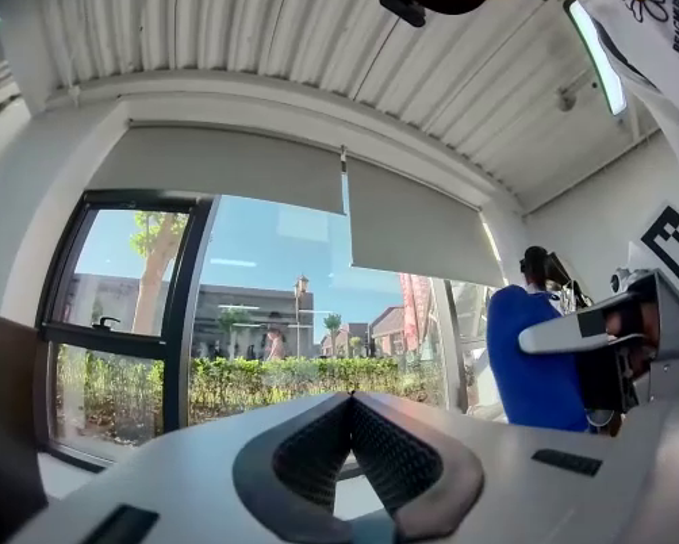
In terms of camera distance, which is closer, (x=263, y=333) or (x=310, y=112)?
(x=263, y=333)

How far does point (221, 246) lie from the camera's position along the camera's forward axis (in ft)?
3.487

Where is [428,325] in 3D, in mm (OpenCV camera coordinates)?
(659, 391, 1402)

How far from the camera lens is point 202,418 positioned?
0.702 m

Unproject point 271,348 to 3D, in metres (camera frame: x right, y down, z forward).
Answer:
(-0.349, 0.381, 0.963)

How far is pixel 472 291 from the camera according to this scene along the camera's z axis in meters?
1.672

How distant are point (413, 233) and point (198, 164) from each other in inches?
60.91

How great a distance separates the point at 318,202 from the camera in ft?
4.206

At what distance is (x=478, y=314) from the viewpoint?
1607mm

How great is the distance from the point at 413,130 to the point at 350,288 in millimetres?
1602

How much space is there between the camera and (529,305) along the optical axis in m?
0.145

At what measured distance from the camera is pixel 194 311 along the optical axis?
2.844 ft

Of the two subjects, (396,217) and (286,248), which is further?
(396,217)

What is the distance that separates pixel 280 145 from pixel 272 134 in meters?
0.119

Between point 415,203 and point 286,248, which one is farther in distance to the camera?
point 415,203

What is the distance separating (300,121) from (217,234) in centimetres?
102.1

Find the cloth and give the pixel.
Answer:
(536,363)

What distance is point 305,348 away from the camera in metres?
1.025
